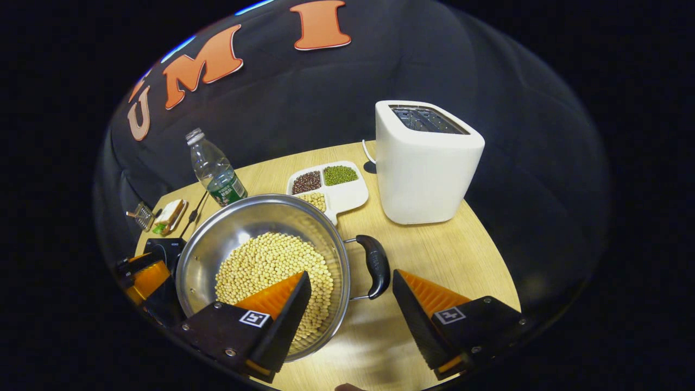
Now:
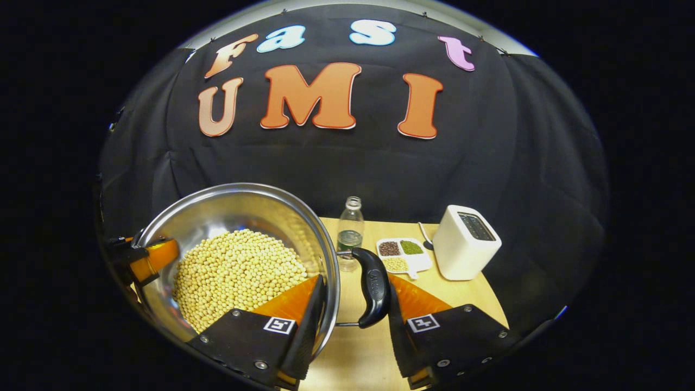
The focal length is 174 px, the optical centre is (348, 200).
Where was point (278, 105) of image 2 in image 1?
[174, 86]
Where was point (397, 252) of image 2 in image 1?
[317, 185]
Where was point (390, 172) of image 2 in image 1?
[302, 91]
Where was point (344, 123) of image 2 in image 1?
[231, 67]
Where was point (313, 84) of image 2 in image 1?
[198, 56]
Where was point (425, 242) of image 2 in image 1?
[368, 163]
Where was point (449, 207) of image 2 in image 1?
[378, 104]
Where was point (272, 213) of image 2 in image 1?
moved
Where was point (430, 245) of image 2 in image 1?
[373, 166]
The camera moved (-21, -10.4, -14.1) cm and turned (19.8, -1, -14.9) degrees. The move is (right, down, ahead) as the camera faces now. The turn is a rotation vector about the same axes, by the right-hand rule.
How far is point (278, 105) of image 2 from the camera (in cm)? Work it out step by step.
Match in image 1: (174, 86)
Lens distortion: too large to triangulate
Depth by eye ~ 51.2 cm
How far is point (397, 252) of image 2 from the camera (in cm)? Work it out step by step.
Match in image 1: (317, 185)
Lens distortion: too large to triangulate
Depth by eye ~ 48.5 cm
